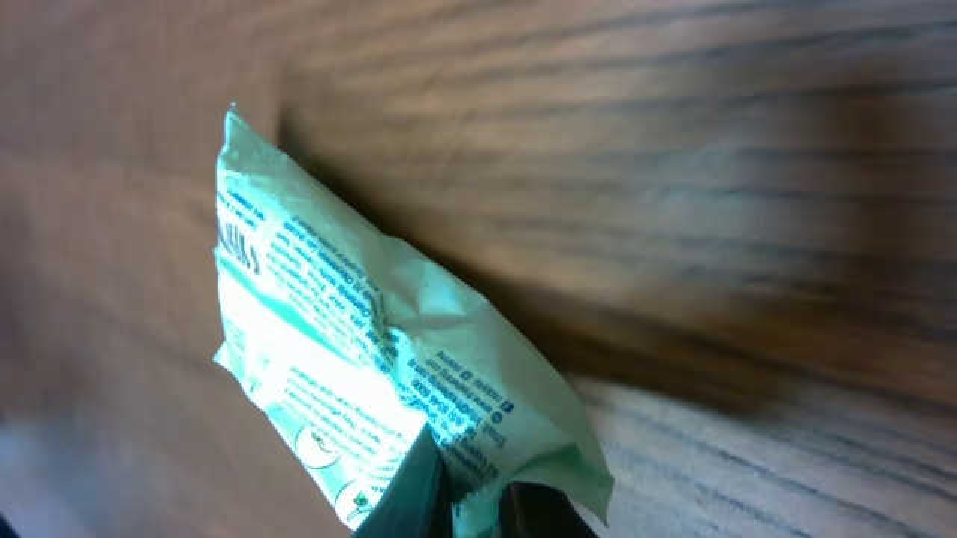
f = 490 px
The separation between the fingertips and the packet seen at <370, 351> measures 2.7 cm.
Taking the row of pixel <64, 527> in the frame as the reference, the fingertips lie above it.
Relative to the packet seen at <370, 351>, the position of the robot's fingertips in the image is lower.
